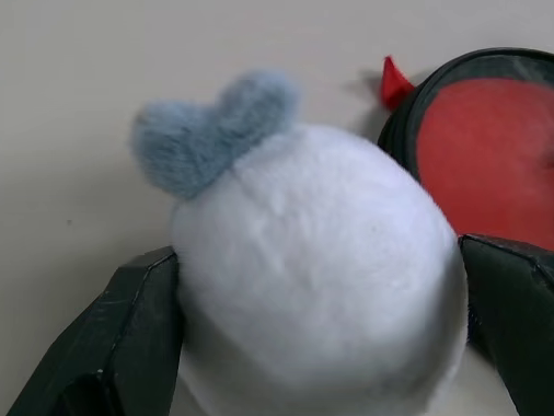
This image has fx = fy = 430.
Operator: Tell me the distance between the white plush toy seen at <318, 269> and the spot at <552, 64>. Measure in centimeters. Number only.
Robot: 21.2
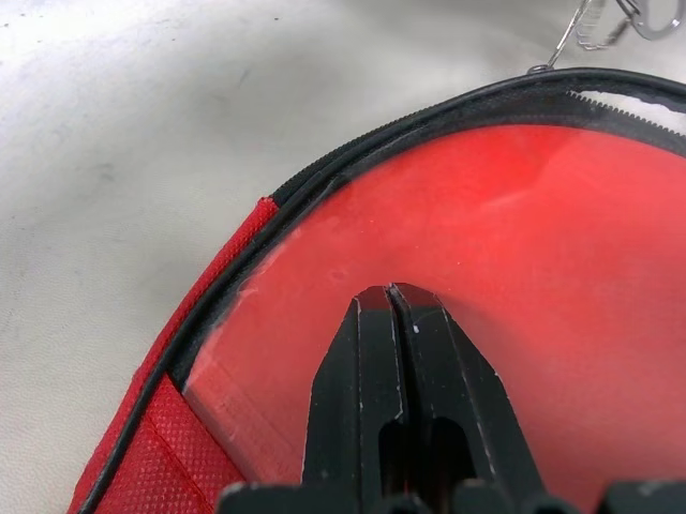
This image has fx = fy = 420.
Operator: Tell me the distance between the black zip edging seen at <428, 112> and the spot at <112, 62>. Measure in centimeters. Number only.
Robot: 13.0
